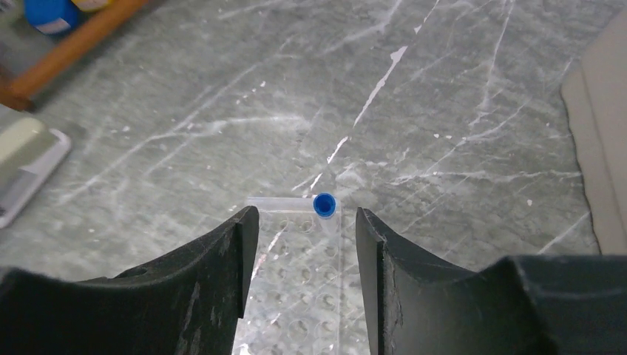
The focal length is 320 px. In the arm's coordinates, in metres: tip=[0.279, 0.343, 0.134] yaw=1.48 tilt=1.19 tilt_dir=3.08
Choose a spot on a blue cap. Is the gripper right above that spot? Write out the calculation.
Blue cap: at (325, 200)
Going straight down, the gripper lands at: (326, 245)
Gap right in the image ≈ 0.005 m
Gap up in the image ≈ 0.018 m
Image right, in the arm's axes = (cos(yaw), sin(yaw)) = (cos(1.48), sin(1.48)) = (0.091, 0.996)
Image up, in the arm's axes = (-sin(yaw), cos(yaw)) = (-0.996, 0.091)
Move = gap right × image right + gap up × image up = 0.005 × (0.091, 0.996) + 0.018 × (-0.996, 0.091) = (-0.017, 0.007) m
New position = tip + move = (0.279, 0.343) + (-0.017, 0.007) = (0.262, 0.350) m
Distance to move = √((-0.017)² + 0.007²) = 0.018 m
Lined up (within 0.02 m)? 0.018 < 0.02, so yes
